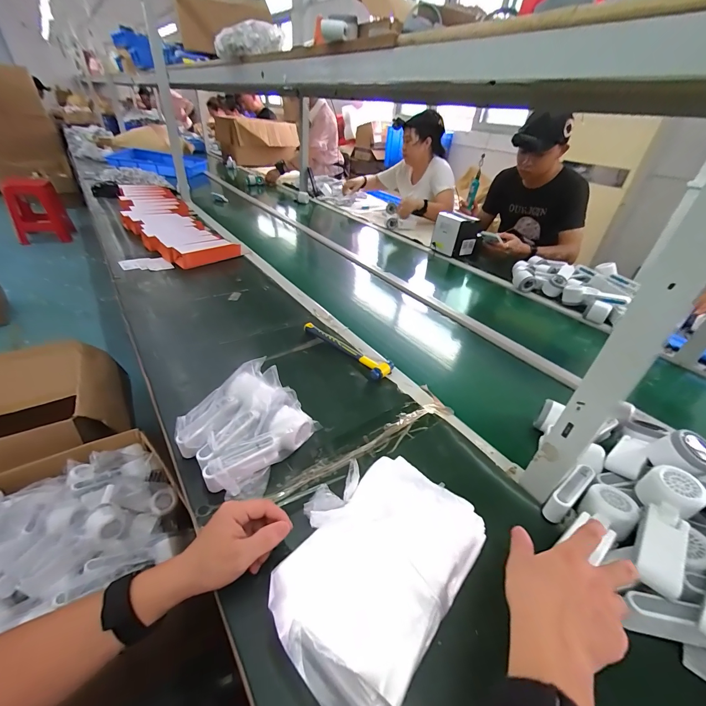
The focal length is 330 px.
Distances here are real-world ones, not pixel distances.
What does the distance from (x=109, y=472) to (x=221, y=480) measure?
21.39 inches

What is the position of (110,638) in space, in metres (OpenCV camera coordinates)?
(-0.229, 0.270, 0.313)

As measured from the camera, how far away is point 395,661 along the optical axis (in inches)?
11.62

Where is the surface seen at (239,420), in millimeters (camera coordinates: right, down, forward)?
(-174, 104, 506)

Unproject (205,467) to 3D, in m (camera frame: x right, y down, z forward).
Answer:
(-0.196, 0.153, 0.440)

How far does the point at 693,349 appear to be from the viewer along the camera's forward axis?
803mm

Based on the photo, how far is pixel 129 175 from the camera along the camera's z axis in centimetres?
198.2

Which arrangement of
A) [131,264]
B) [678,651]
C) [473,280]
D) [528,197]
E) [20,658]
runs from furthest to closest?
[528,197] → [473,280] → [131,264] → [678,651] → [20,658]

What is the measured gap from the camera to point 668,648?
0.350 meters

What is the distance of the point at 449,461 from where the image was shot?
20.07 inches

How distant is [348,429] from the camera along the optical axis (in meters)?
0.570

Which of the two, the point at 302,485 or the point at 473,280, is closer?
the point at 302,485

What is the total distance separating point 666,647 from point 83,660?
1.908 ft

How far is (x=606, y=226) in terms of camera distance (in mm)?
2133

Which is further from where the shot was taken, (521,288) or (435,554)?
(521,288)

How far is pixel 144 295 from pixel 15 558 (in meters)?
0.607

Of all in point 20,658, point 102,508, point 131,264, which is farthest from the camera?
point 131,264

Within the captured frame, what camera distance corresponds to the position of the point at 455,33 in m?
0.411

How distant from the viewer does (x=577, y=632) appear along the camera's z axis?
266 mm

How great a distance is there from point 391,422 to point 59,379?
46.92 inches

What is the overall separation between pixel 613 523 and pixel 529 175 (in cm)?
137.0

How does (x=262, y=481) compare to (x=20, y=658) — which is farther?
(x=262, y=481)

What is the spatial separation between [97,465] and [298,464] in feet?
1.969
